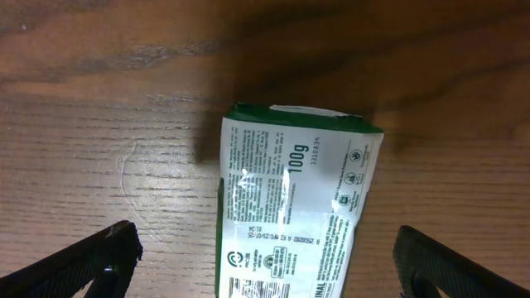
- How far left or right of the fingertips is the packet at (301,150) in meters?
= right: 0.013
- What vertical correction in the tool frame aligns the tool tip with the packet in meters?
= up: 0.033
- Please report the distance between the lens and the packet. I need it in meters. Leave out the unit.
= 0.090
